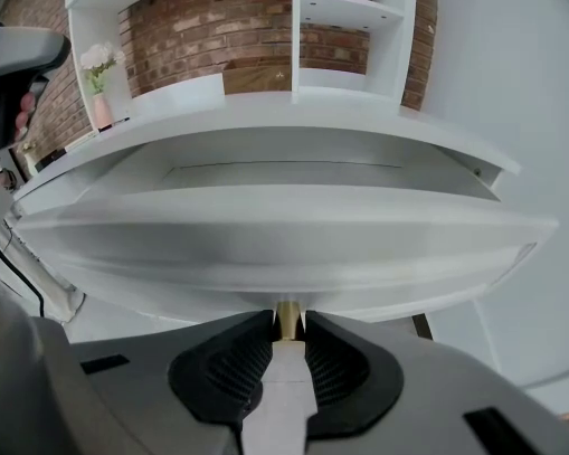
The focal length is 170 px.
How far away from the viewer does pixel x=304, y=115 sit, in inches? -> 4.3 inches
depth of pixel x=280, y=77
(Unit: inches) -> 14.8 inches
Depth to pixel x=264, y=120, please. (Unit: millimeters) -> 112 millimeters
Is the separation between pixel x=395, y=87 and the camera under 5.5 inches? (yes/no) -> No
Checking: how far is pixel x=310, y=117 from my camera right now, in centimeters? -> 11.1 centimeters
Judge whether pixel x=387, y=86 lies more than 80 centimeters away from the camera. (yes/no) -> No
